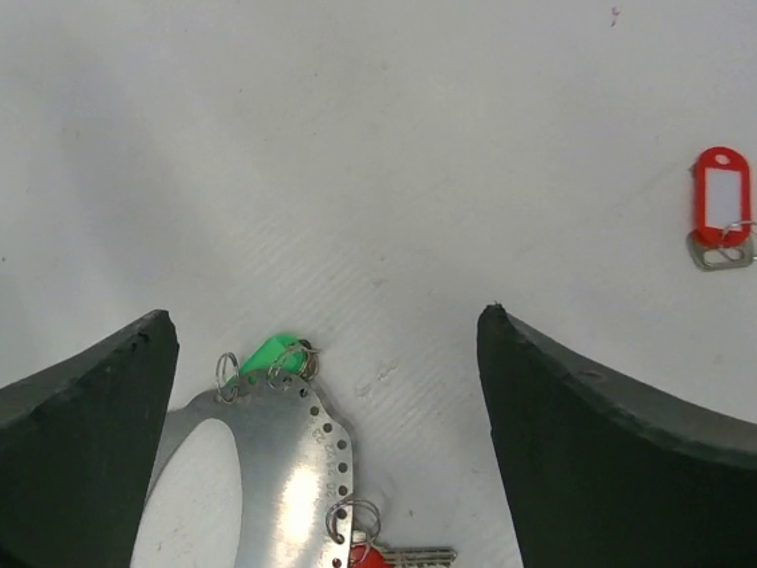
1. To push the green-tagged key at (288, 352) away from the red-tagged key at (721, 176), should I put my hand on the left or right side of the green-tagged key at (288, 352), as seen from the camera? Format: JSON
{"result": "right"}
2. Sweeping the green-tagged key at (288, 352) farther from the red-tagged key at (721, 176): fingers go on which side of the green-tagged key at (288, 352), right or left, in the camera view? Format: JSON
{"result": "right"}
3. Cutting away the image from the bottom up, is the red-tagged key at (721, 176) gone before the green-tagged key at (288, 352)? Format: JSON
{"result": "no"}
